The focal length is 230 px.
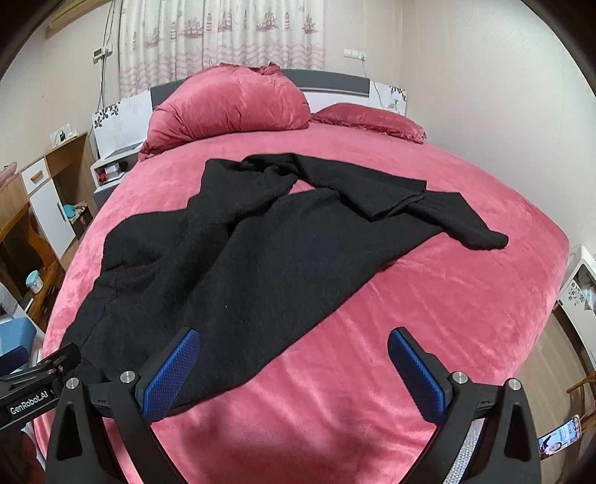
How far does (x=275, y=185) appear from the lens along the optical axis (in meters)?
0.440

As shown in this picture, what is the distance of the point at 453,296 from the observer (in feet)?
0.886

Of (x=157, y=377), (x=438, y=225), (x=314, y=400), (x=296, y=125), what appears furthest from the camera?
(x=296, y=125)

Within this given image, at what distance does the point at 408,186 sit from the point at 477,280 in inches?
10.24

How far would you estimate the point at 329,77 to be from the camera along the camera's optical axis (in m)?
1.567

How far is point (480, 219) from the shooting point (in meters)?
0.426

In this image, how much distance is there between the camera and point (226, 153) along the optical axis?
71.1 centimetres

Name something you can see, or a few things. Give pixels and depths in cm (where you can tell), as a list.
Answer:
- sleeve (462, 220): 40.1 cm
- white nightstand (112, 168): 124.2 cm
- bed (410, 317): 24.9 cm
- phone (559, 441)

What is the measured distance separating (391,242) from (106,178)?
1.953m

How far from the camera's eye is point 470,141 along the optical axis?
1331 mm

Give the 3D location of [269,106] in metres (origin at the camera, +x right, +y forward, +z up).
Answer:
(-0.122, 0.952, 0.750)

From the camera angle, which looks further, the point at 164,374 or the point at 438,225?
the point at 438,225

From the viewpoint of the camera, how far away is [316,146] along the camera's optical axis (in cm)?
78.7

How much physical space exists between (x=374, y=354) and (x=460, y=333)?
0.129 m

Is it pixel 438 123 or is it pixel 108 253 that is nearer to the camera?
pixel 108 253

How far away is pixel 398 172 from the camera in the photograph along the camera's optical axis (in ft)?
1.987

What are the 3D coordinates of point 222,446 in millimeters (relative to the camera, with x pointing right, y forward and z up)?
(-62, 142, -165)

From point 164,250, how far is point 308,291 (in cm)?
20.8
